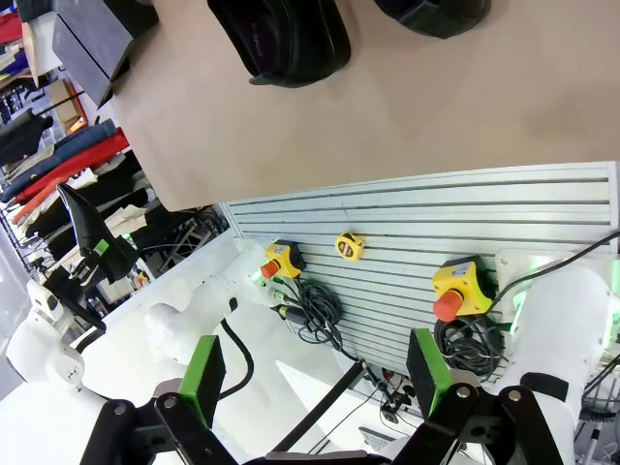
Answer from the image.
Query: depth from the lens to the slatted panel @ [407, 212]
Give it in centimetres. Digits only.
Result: 58.2
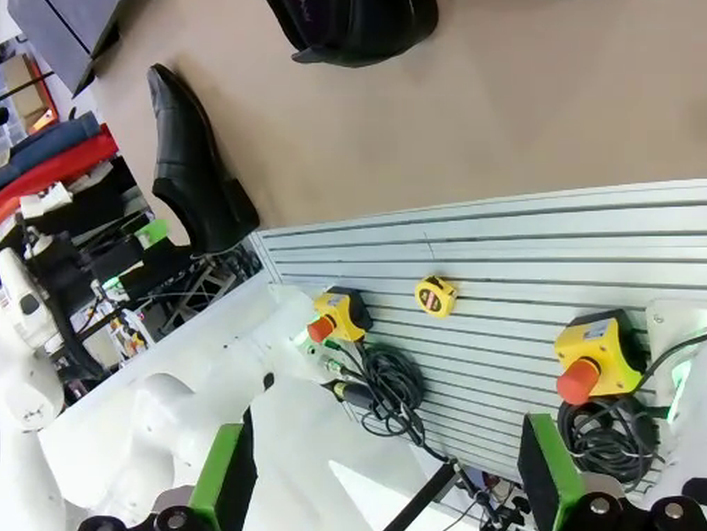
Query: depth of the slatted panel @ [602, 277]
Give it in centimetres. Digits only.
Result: 50.4
